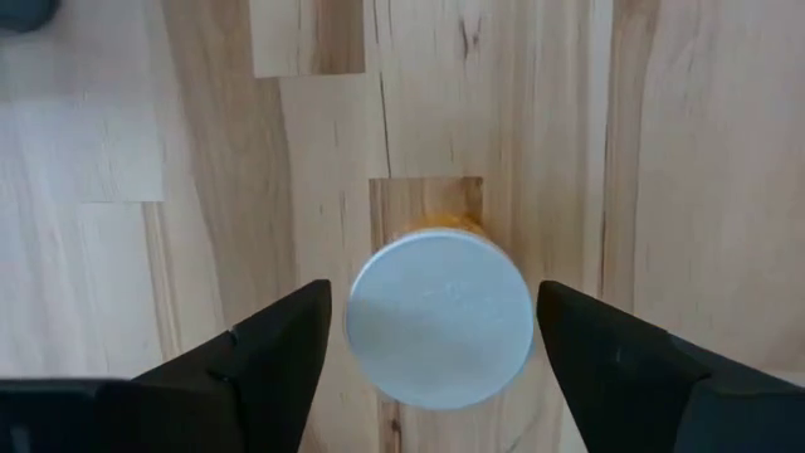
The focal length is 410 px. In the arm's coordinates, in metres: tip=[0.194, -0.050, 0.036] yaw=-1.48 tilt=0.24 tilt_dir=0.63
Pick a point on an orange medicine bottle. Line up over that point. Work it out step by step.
Orange medicine bottle: pixel (439, 320)
Where the gripper would land: (442, 300)
Offset right in the picture ≈ -0.001 m
Offset up in the picture ≈ -0.002 m
Picture right, in the arm's axes = (cos(yaw), sin(yaw)) = (cos(-1.48), sin(-1.48)) = (0.091, -0.996)
Picture up, in the arm's axes = (-sin(yaw), cos(yaw)) = (0.996, 0.091)
Move = offset right × picture right + offset up × picture up = -0.001 × (0.091, -0.996) + (-0.002) × (0.996, 0.091) = (-0.002, 0.001) m
New position = tip + move = (0.194, -0.050) + (-0.002, 0.001) = (0.192, -0.049) m
Length of the move = √((-0.002)² + 0.001²) = 0.002 m
Already lined up (within 0.02 m)? 0.002 < 0.02, so yes
